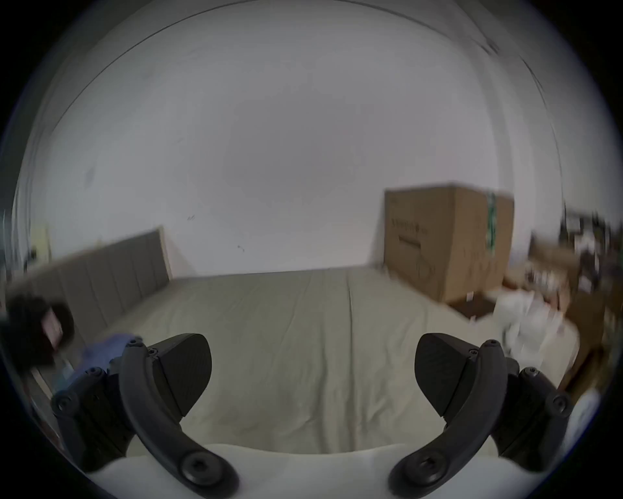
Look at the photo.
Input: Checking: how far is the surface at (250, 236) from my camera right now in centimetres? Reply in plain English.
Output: The depth of the surface at (250, 236) is 107.7 centimeters.
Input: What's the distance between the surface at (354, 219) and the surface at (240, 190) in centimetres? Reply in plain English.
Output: The 3D distance between the surface at (354, 219) and the surface at (240, 190) comes to 71.5 centimeters.
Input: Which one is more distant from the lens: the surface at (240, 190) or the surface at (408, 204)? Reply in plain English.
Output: Of the surface at (240, 190) and the surface at (408, 204), the camera is farther from the surface at (240, 190).
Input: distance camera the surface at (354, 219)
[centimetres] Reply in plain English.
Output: From where the picture was taken, the surface at (354, 219) is about 111.4 centimeters away.
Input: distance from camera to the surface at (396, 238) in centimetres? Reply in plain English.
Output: The surface at (396, 238) appears at a camera distance of 98.9 centimeters.
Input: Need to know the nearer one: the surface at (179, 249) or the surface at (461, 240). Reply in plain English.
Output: Comparing how far the surface at (179, 249) and the surface at (461, 240) are from the camera, the nearer is the surface at (461, 240).
